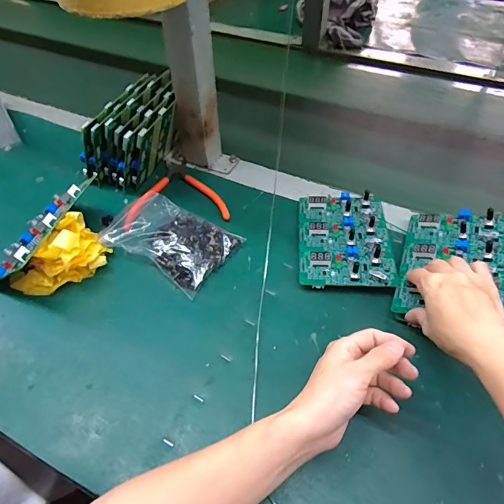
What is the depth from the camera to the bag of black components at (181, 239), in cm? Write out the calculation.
Opposite edges: (123, 209), (218, 268)
True size across the line of sight ≈ 13.6 cm
Apparent size = √((218 − 123)² + (268 − 209)²) = 112 px
Focal length ≈ 400 px
Distance from the camera = focal length × true size ÷ apparent size = 400 × 13.6 ÷ 112 = 48.6 cm
